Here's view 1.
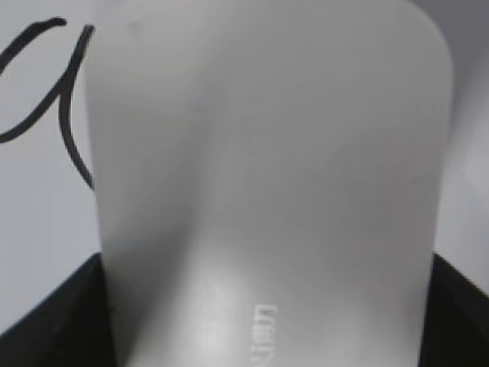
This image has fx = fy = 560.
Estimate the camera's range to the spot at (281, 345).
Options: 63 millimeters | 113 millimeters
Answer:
113 millimeters
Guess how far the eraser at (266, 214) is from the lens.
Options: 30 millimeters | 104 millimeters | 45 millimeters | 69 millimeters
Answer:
104 millimeters
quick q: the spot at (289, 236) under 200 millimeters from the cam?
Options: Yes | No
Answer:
Yes
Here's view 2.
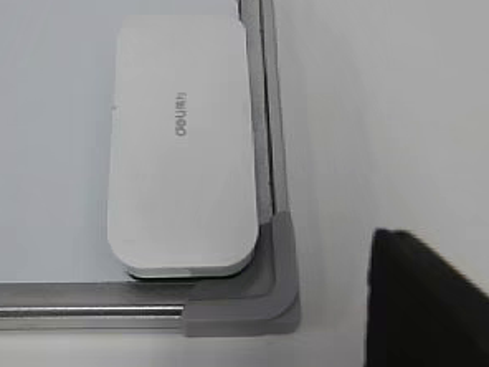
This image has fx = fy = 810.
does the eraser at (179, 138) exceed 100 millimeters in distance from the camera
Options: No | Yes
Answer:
Yes
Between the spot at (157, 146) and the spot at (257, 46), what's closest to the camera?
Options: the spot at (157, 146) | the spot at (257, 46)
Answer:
the spot at (157, 146)
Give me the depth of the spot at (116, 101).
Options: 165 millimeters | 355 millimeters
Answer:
355 millimeters
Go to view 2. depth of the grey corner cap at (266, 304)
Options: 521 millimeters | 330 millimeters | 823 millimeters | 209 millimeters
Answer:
330 millimeters
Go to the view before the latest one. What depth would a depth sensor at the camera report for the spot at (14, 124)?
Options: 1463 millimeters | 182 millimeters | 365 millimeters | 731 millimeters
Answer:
182 millimeters
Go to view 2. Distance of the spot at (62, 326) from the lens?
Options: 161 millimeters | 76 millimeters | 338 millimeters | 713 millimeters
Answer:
338 millimeters
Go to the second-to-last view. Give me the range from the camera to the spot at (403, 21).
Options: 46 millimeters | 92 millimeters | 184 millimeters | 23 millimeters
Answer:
92 millimeters
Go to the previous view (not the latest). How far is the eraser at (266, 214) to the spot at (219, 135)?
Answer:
17 millimeters
